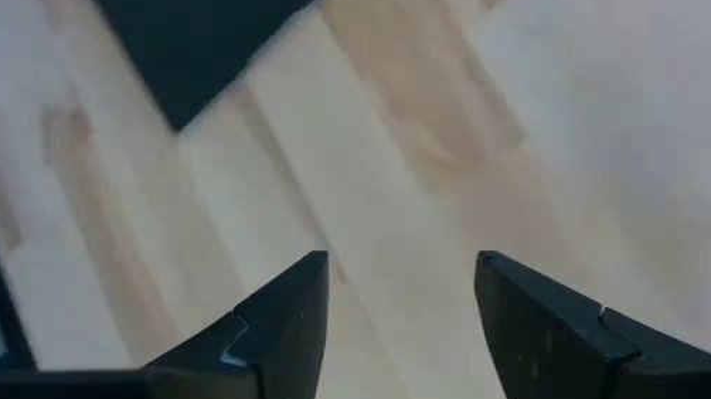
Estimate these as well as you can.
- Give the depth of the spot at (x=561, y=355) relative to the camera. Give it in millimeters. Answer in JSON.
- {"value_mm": 69}
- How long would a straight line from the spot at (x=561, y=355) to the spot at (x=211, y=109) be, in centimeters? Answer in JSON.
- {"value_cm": 18}
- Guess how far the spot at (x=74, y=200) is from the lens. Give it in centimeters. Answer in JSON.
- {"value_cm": 24}
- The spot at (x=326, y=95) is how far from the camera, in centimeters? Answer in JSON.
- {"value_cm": 19}
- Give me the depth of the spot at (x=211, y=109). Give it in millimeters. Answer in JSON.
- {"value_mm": 209}
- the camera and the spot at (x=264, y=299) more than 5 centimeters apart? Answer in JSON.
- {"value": true}
